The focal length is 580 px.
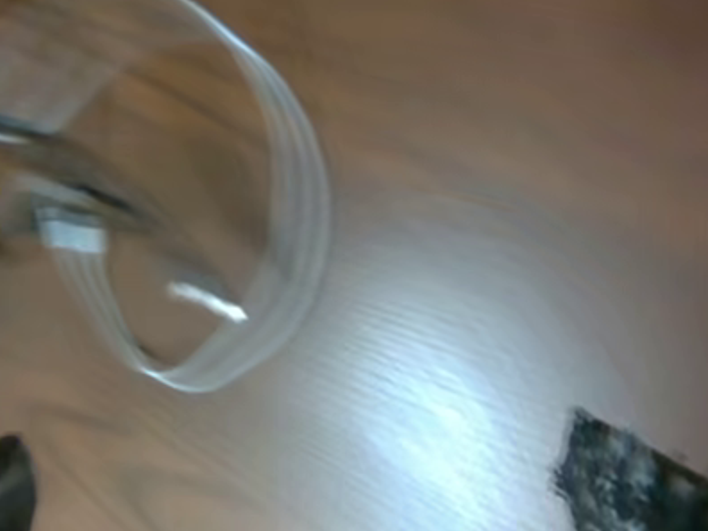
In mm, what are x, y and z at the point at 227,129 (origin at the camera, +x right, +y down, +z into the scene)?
(-54, -58, 245)

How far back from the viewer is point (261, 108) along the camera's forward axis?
23.5 centimetres

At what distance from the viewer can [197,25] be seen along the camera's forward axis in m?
0.240

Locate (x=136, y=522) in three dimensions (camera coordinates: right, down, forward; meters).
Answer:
(-0.136, 0.162, 0.346)

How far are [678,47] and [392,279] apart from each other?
11.3 centimetres

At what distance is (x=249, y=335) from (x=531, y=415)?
0.125m

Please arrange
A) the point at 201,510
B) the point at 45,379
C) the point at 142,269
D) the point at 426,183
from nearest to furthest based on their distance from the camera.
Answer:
the point at 426,183, the point at 142,269, the point at 201,510, the point at 45,379

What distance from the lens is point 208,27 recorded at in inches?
9.36

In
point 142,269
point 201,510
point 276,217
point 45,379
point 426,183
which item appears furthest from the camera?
point 45,379

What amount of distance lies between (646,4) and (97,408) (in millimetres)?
330

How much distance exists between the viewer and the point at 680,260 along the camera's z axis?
183 mm

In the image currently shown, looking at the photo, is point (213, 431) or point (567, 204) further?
point (213, 431)

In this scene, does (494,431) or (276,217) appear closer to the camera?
(494,431)

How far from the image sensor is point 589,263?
0.639 ft

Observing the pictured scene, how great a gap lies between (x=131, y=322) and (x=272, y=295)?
0.325 feet

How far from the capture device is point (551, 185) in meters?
0.194

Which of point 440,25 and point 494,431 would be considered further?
point 494,431

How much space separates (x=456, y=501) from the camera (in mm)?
237

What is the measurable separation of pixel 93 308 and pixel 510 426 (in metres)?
0.229

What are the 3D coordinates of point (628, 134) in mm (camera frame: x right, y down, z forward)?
(80, -38, 182)

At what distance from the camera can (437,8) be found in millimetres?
197

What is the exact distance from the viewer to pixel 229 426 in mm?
287

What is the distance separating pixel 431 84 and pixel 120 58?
6.02 inches
